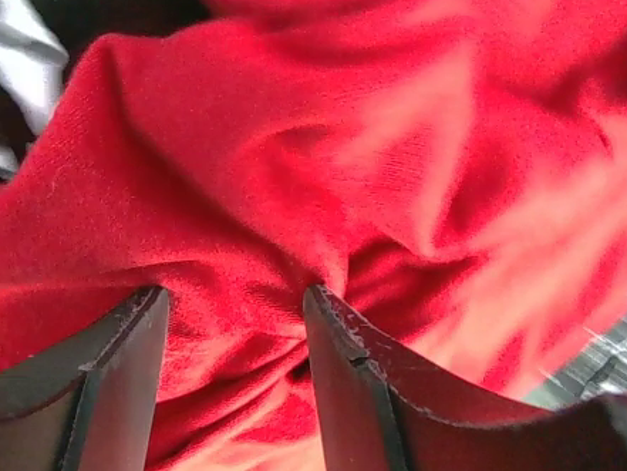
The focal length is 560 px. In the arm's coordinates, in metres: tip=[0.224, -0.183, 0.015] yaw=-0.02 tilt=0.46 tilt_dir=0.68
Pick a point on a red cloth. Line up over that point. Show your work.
Red cloth: pixel (424, 114)
Going straight down, the gripper lands at: (231, 297)
Gap right in the picture: about 0.045 m
Gap up in the picture: about 0.049 m
Picture right, in the arm's axes = (cos(yaw), sin(yaw)) = (cos(-0.02), sin(-0.02)) = (1.000, -0.020)
Picture up, in the arm's axes = (-sin(yaw), cos(yaw)) = (0.020, 1.000)
Move = gap right * picture right + gap up * picture up = 0.045 * (1.000, -0.020) + 0.049 * (0.020, 1.000) = (0.046, 0.048) m
Goal = tip + move = (0.224, -0.183) + (0.046, 0.048) = (0.270, -0.135) m
Length of the move = sqrt(0.046^2 + 0.048^2) = 0.066 m
Lined up to begin with (within 0.02 m)? 0.066 >= 0.02, so no
